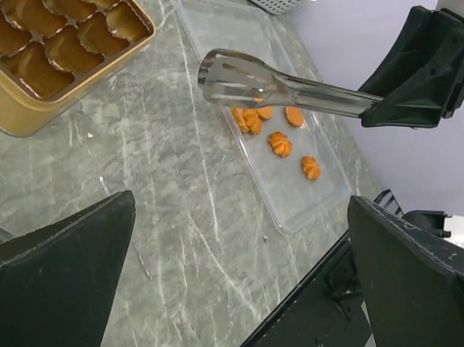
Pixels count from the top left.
I need to move sideways to line up with the square golden divided tin at pixel x=42, y=24, and the move is 18.1 centimeters left.
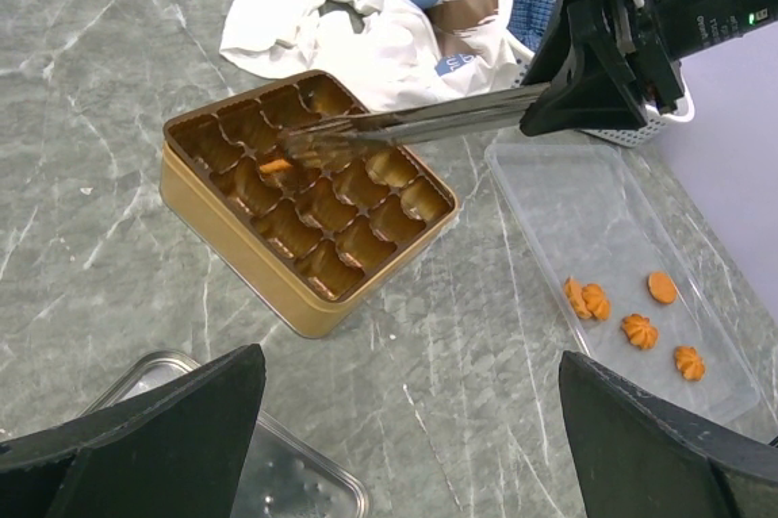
I need to move sideways to line up with the metal tray at pixel x=299, y=511, and the move is 8.2 centimeters left.
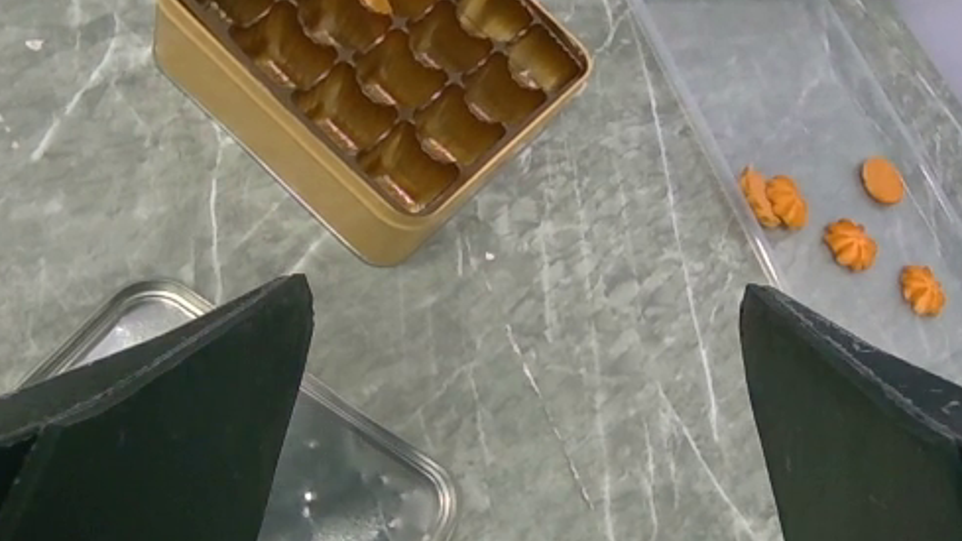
I need to move sideways to line up with the metal tray at pixel x=362, y=508, and the move is 8.2 centimeters left.
